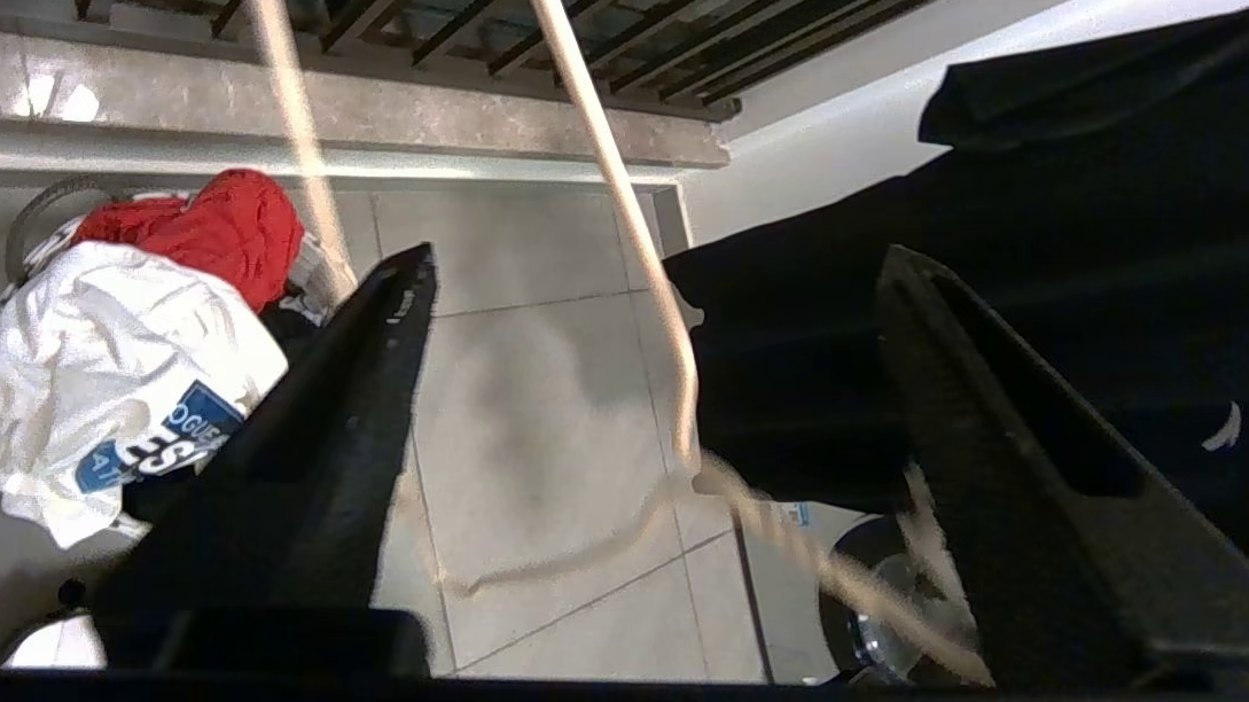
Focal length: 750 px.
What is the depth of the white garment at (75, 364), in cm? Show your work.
Real size ≈ 20.2 cm
Opposite edges: (14, 296), (169, 468)
Apparent size = √((169 − 14)² + (468 − 296)²) = 232 px
Depth = focal length × real size ÷ apparent size = 750 × 20.2 ÷ 232 = 65.3 cm
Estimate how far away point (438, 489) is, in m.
1.336
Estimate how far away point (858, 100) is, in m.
1.373
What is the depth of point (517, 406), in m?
1.485
